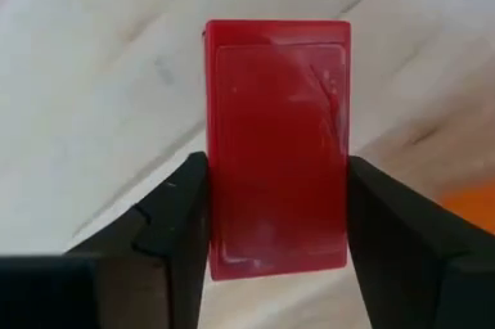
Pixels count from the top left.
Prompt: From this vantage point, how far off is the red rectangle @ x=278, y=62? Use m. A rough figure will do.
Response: 0.09 m

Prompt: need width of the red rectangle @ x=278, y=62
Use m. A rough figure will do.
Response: 0.03 m

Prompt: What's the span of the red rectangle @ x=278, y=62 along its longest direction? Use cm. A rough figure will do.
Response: 6 cm

